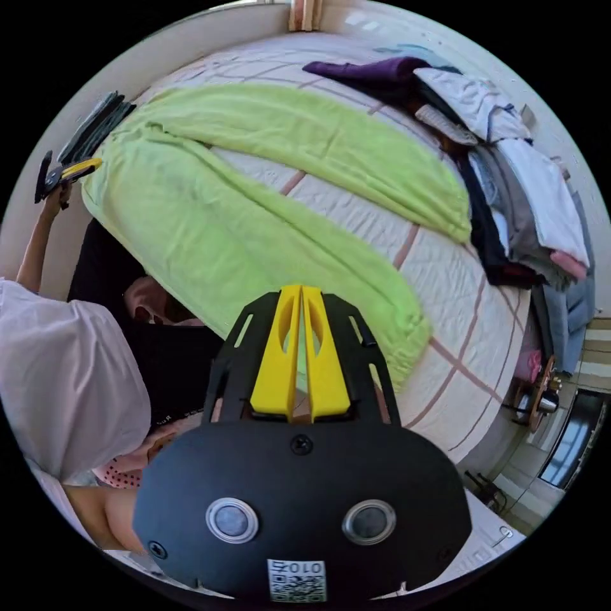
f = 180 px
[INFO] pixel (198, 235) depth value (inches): 8.2
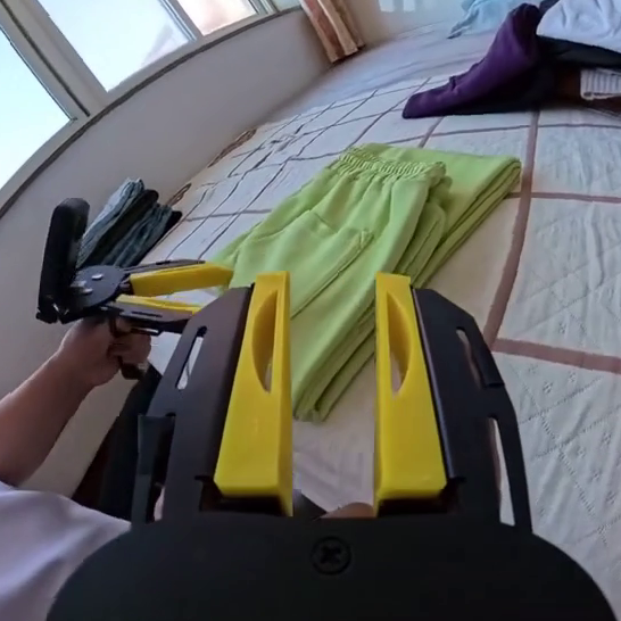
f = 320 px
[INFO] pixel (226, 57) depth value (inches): 53.2
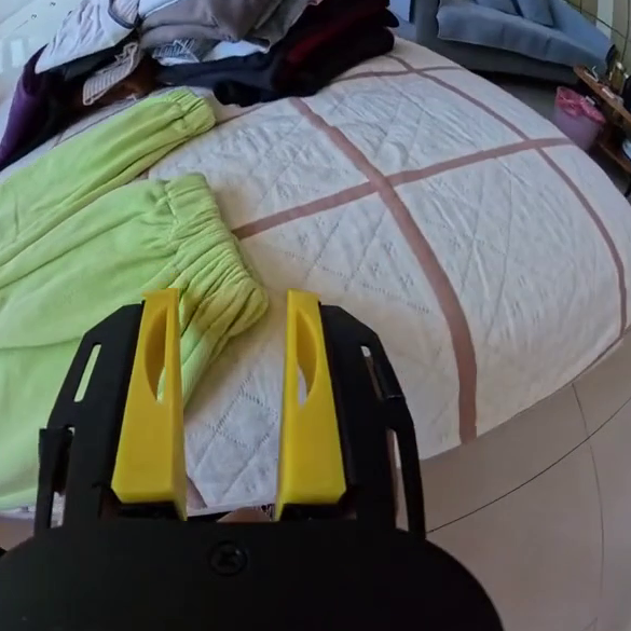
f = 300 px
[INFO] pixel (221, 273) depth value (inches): 6.9
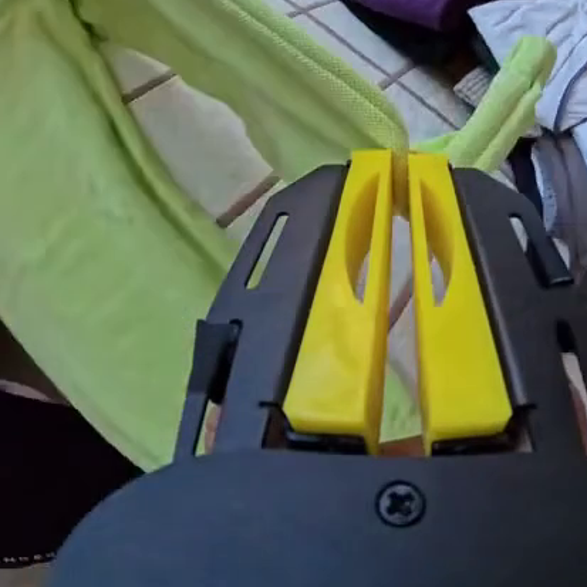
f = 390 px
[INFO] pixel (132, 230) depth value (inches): 14.0
